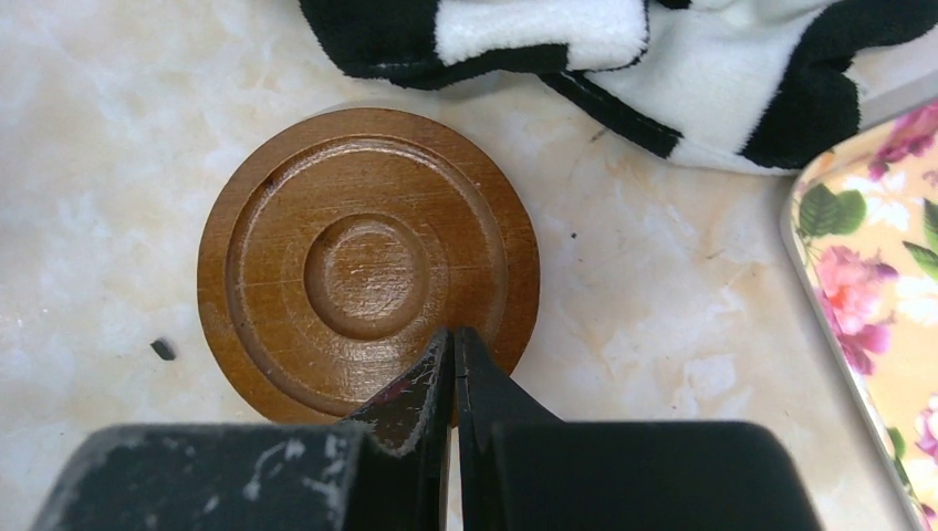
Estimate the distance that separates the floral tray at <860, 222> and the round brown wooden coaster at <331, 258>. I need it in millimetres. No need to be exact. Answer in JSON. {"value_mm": 176}
